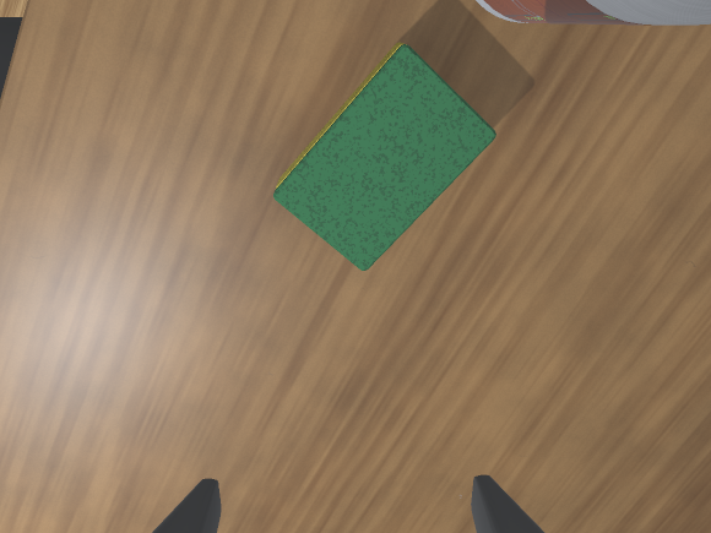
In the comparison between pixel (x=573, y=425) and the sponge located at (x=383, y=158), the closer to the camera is the sponge located at (x=383, y=158).
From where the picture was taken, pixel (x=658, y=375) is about thirty-five centimetres away.
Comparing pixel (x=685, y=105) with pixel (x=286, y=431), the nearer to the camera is pixel (x=685, y=105).
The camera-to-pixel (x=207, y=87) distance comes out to twenty-eight centimetres.
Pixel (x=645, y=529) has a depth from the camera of thirty-nine centimetres.
